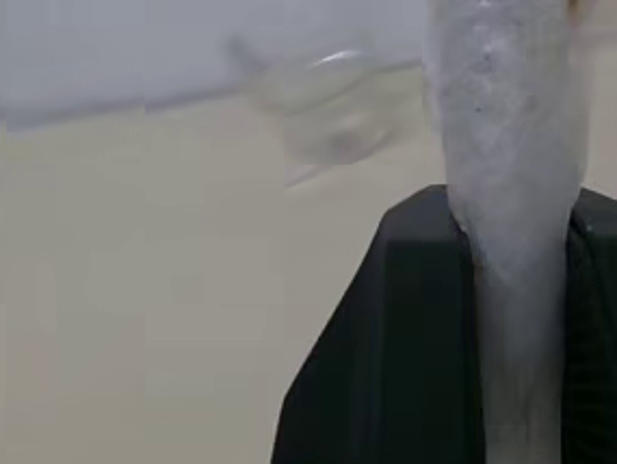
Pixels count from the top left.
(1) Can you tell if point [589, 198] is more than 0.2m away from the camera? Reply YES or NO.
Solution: NO
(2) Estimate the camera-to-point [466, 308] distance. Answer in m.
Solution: 0.068m
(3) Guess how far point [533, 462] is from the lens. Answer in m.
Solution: 0.081m
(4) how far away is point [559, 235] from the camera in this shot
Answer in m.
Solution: 0.078m
